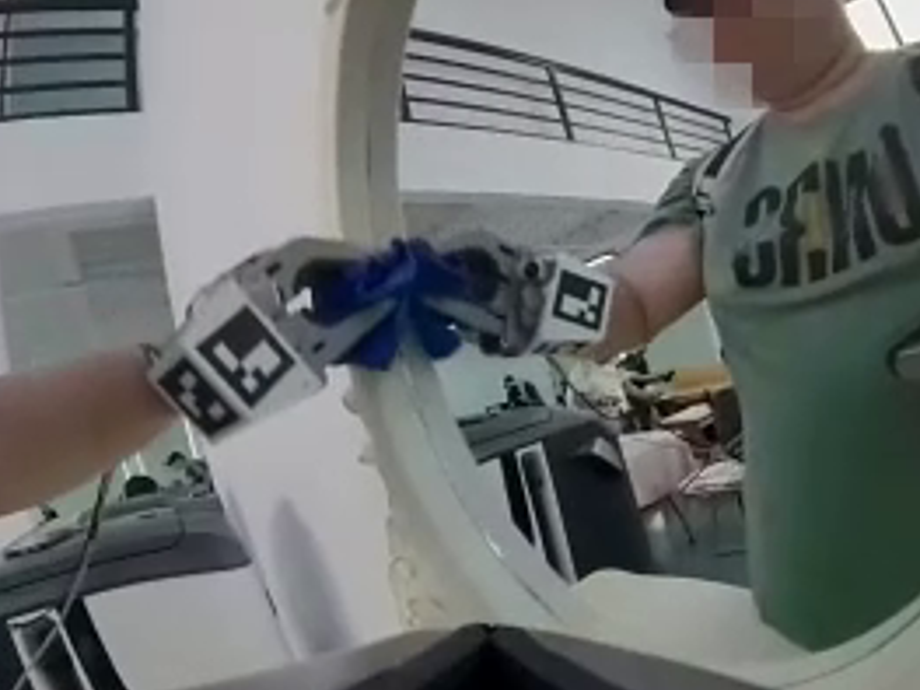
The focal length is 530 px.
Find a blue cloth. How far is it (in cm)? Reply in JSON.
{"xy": [404, 274], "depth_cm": 42.0}
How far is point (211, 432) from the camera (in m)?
0.314
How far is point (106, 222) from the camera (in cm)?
222.4
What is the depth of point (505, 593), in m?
0.396
